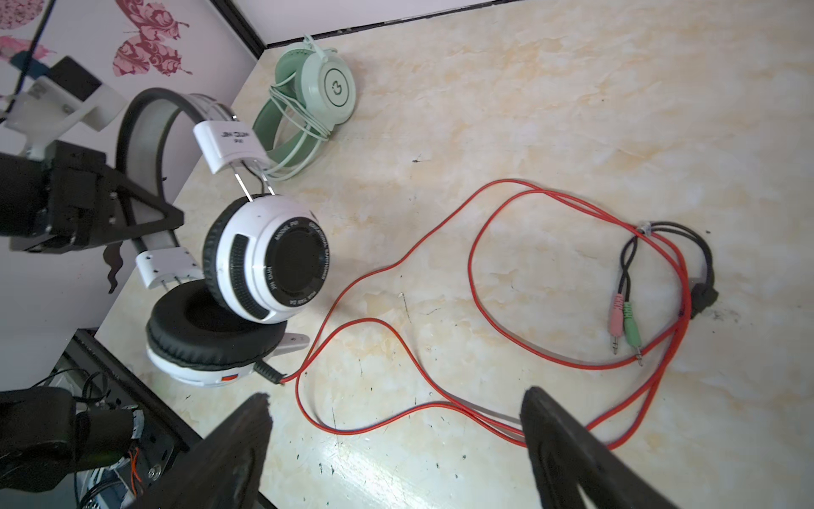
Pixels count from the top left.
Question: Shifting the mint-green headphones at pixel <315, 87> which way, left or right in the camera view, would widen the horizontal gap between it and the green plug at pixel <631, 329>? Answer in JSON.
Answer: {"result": "left"}

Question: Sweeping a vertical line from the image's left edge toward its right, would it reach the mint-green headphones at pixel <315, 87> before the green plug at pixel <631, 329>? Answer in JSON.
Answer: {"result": "yes"}

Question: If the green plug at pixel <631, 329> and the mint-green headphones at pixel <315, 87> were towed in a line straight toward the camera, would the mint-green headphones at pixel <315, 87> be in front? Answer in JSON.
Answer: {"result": "no"}

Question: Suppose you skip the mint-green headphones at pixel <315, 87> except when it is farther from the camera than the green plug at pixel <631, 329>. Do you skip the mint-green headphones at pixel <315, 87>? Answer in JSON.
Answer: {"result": "no"}

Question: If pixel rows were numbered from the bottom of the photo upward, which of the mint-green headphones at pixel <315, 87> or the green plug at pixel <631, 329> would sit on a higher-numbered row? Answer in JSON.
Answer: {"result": "the mint-green headphones"}

